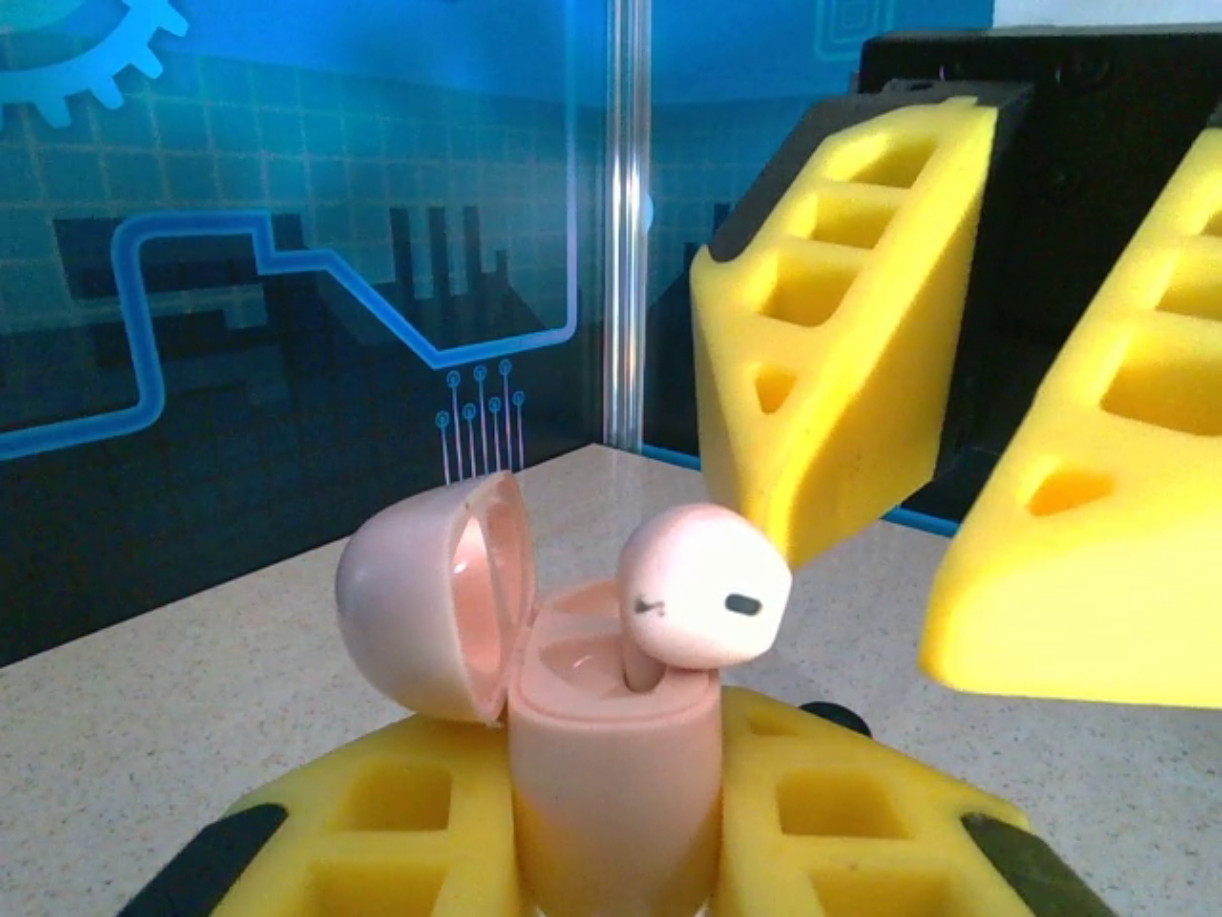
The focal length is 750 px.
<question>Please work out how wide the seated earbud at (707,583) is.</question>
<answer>0.6in.</answer>
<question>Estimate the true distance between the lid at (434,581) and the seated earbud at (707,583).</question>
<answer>0.9in.</answer>
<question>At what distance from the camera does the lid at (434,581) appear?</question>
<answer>2.5in.</answer>
